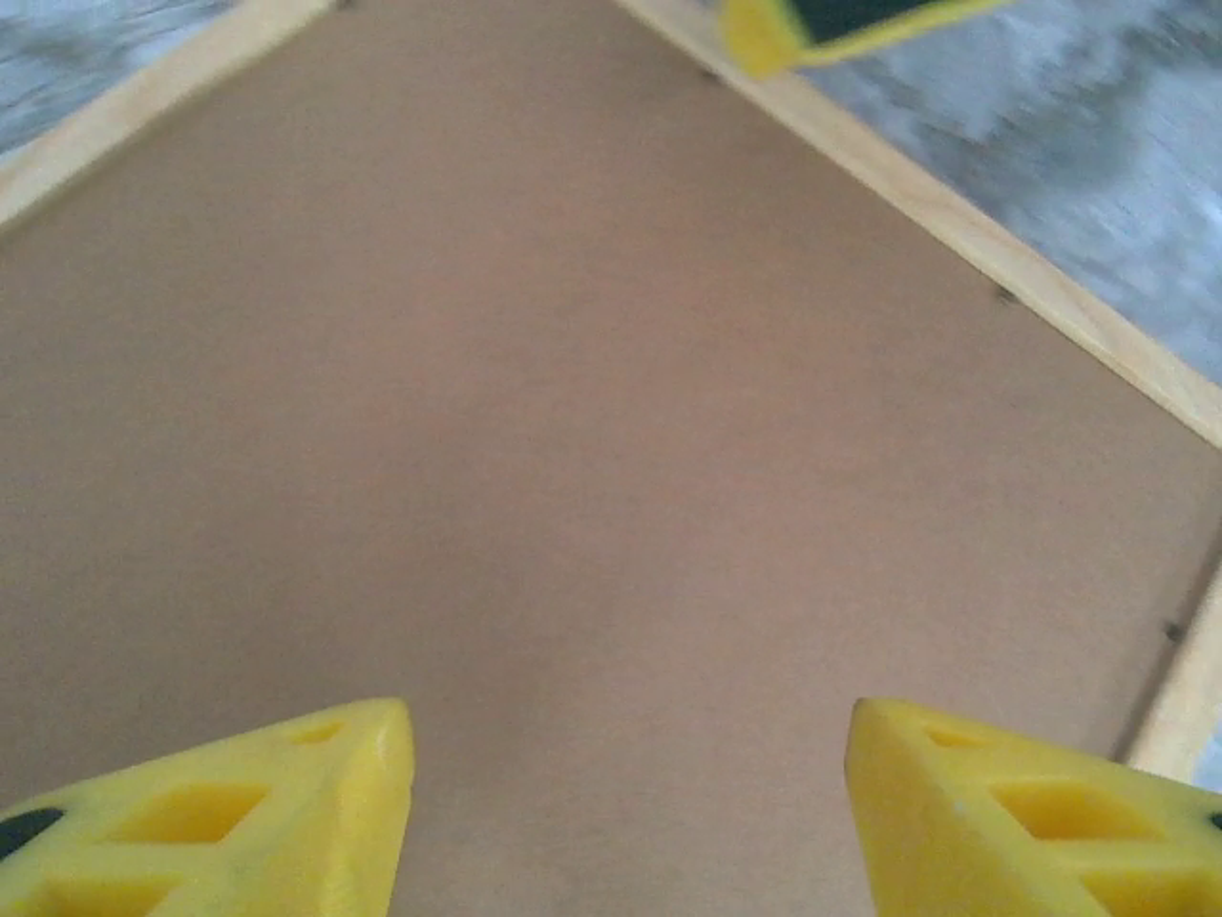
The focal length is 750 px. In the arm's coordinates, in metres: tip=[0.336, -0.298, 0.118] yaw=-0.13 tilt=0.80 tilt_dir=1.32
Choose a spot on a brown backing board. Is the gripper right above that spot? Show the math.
Brown backing board: pixel (478, 377)
Spot straight below the gripper: (581, 736)
Offset right in the image ≈ -0.031 m
Offset up in the image ≈ 0.094 m
Image right, in the arm's axes = (cos(yaw), sin(yaw)) = (cos(-0.13), sin(-0.13)) = (0.992, -0.130)
Image up, in the arm's axes = (-sin(yaw), cos(yaw)) = (0.130, 0.992)
Move = offset right · image right + offset up · image up = -0.031 · (0.992, -0.130) + 0.094 · (0.130, 0.992) = (-0.019, 0.097) m
New position = tip + move = (0.336, -0.298) + (-0.019, 0.097) = (0.317, -0.201) m
Distance to move = √((-0.019)² + 0.097²) = 0.099 m
Lined up (within 0.02 m)? 0.099 ≥ 0.02, so no
